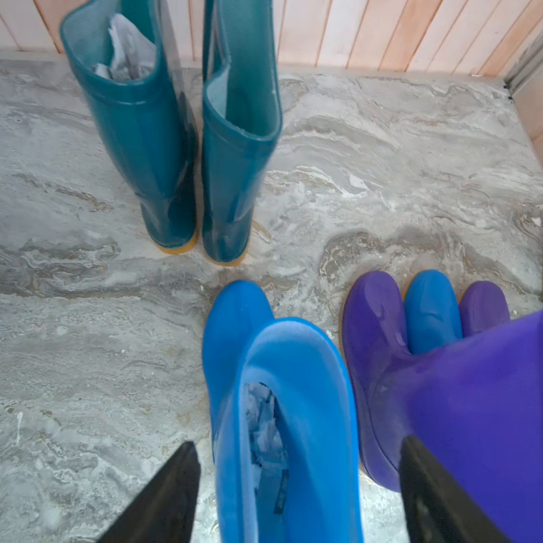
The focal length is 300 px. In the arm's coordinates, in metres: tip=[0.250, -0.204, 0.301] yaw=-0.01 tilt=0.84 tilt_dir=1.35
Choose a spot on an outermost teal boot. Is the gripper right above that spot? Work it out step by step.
Outermost teal boot: pixel (249, 80)
Spot straight below the gripper: (245, 410)
Offset right in the image: about -0.025 m
Offset up in the image: about 0.167 m
Image right, in the arm's axes = (cos(yaw), sin(yaw)) = (cos(-0.01), sin(-0.01)) = (1.000, -0.010)
Image up, in the arm's axes = (-sin(yaw), cos(yaw)) = (0.010, 1.000)
Move = offset right * image right + offset up * image up = -0.025 * (1.000, -0.010) + 0.167 * (0.010, 1.000) = (-0.023, 0.167) m
New position = tip + move = (0.250, -0.204) + (-0.023, 0.167) = (0.227, -0.037) m
Length of the move = sqrt((-0.023)^2 + 0.167^2) = 0.169 m
Lined up (within 0.02 m)? 0.169 >= 0.02, so no
